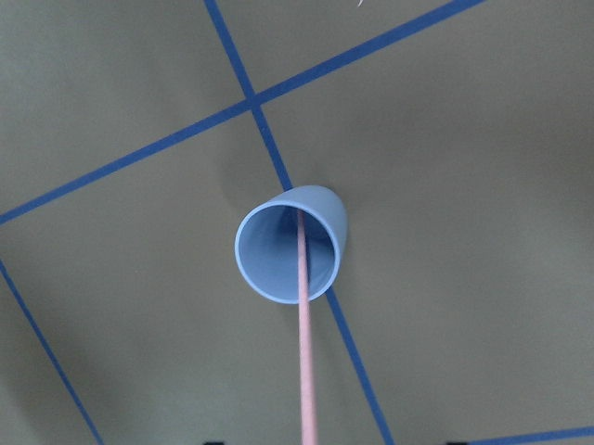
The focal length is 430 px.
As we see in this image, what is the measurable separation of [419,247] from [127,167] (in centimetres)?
30.3

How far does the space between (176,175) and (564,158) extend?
34.6 centimetres

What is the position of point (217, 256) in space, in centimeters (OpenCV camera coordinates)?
(-8.5, 3.7, 45.1)

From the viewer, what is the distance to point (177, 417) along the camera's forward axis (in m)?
0.538

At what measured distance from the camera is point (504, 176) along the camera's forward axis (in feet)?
1.154

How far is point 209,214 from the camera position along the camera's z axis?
0.438 m

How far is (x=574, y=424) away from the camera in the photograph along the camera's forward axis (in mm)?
398

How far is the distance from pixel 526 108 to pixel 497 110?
2.1 cm

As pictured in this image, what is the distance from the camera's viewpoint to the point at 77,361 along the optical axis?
557 millimetres

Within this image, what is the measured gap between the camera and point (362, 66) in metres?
0.355

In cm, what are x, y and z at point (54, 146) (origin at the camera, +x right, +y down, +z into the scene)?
(-26.4, -8.0, 46.3)

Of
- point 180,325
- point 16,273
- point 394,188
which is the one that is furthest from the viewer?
point 16,273

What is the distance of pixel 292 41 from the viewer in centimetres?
36.4

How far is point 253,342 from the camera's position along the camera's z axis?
0.472 m

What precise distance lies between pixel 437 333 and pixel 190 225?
0.268 metres

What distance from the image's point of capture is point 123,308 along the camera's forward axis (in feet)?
1.665

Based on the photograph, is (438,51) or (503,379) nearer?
(438,51)

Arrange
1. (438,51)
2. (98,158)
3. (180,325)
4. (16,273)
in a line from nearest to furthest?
(438,51) → (98,158) → (180,325) → (16,273)

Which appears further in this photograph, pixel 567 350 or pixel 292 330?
pixel 292 330

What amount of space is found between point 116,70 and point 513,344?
455 mm

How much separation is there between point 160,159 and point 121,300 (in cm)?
18.5

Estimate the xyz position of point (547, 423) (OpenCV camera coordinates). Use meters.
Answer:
(0.237, 0.193, 0.406)

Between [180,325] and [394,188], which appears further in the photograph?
[180,325]
